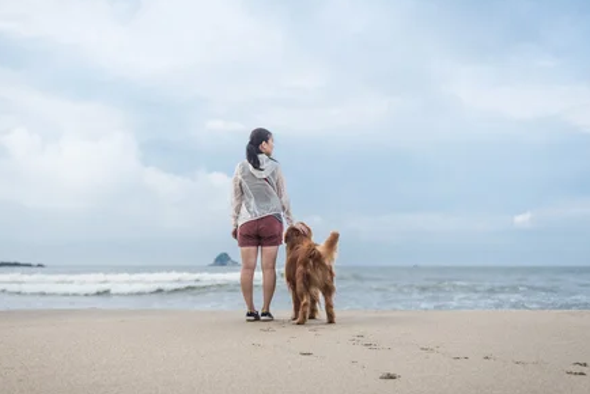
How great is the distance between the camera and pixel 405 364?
3994mm

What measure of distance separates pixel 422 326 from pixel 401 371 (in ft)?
8.33

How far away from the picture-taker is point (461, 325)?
249 inches

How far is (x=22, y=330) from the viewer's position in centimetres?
602

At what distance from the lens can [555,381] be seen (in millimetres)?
3576

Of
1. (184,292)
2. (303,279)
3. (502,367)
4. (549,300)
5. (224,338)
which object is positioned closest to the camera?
(502,367)

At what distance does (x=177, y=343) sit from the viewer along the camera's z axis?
508 centimetres

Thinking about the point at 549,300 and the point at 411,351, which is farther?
the point at 549,300

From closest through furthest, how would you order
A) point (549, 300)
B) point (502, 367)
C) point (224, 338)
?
point (502, 367), point (224, 338), point (549, 300)

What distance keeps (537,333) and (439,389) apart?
9.17ft

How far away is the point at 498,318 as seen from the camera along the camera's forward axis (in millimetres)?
7052

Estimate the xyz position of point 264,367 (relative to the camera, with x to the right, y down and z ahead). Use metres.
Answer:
(-0.19, 1.07, 3.90)

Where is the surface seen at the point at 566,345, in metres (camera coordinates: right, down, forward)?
(2.13, 1.17, 4.94)

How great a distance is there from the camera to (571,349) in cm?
472

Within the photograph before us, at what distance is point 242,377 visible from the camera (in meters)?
3.60

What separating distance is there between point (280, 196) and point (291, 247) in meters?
0.68

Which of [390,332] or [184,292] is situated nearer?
[390,332]

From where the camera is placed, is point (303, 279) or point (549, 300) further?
point (549, 300)

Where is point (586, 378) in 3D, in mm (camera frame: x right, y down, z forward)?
(1705, 1064, 3687)

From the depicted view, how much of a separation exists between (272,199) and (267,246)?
21.1 inches

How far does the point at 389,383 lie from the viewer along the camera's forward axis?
343cm

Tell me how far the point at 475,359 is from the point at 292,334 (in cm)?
190

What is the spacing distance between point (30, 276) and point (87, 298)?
38.6 feet
